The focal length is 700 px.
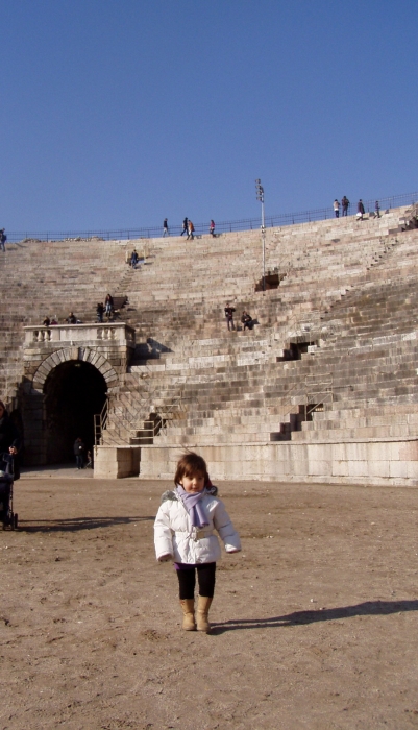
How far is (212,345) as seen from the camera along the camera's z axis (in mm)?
22297

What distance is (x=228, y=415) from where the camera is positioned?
675 inches

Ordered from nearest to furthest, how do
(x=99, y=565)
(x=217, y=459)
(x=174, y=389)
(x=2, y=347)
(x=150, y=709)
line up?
(x=150, y=709) → (x=99, y=565) → (x=217, y=459) → (x=174, y=389) → (x=2, y=347)

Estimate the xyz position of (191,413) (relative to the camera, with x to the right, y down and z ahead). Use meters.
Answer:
(-0.46, 1.25, 17.95)

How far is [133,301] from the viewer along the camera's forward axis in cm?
2847

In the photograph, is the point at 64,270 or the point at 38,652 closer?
the point at 38,652

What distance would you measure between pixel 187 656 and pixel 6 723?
1070 millimetres

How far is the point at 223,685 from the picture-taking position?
3.35 meters

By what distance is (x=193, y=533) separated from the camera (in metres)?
4.25

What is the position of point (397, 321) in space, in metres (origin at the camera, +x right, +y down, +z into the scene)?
(5.19, -1.19, 19.14)

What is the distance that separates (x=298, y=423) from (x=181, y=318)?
10649mm

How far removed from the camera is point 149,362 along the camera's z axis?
893 inches

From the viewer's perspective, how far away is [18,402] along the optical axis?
22344 mm

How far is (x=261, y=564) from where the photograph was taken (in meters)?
6.12

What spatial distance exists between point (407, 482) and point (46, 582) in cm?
888

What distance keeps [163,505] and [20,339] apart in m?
22.1

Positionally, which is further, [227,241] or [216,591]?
[227,241]

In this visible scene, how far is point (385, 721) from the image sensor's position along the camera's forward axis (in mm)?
2969

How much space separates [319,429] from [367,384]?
1624mm

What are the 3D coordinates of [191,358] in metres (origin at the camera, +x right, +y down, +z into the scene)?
(-0.54, -0.21, 21.34)

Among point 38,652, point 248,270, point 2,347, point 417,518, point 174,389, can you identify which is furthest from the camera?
point 248,270

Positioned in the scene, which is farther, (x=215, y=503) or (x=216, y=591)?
(x=216, y=591)

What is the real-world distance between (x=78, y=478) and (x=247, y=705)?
15.9m
